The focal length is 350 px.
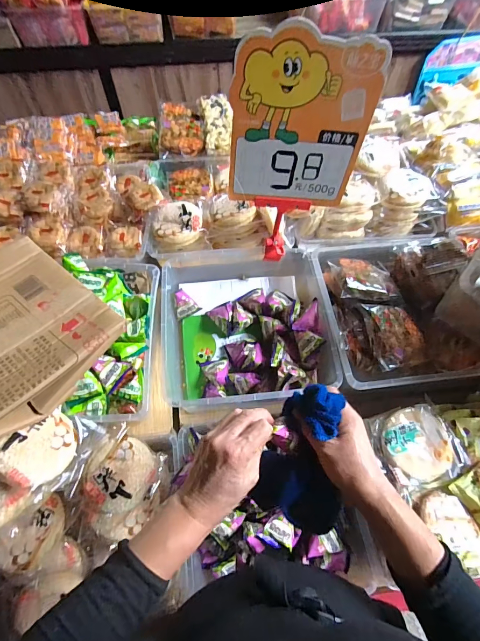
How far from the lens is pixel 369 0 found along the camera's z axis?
1.464 m

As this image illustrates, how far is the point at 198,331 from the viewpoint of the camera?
0.729 m

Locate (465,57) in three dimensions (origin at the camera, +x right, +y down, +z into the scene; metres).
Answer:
(1.029, -1.196, 1.602)

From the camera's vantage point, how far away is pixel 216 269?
0.767m

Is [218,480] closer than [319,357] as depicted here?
Yes

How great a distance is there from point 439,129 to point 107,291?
3.062ft

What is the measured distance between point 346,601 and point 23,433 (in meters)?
0.441

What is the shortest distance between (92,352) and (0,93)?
1657 millimetres

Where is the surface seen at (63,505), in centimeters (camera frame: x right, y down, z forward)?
(-27.3, 28.7, 54.5)

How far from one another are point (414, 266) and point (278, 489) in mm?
466

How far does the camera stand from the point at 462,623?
0.987 feet

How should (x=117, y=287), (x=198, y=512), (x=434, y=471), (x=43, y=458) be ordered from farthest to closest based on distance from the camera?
(x=117, y=287), (x=434, y=471), (x=43, y=458), (x=198, y=512)

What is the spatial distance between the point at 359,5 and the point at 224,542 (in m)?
1.981

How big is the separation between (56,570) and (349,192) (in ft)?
2.758

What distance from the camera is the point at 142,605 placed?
0.315 m

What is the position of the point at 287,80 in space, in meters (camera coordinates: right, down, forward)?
(0.062, -0.318, 0.466)

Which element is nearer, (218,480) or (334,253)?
(218,480)

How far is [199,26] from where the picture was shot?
1425 millimetres

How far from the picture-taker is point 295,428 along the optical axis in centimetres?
42.0

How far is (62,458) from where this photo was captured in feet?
1.626

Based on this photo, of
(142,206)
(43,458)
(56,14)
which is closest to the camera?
(43,458)

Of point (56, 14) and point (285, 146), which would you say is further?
point (56, 14)

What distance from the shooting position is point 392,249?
0.711 m
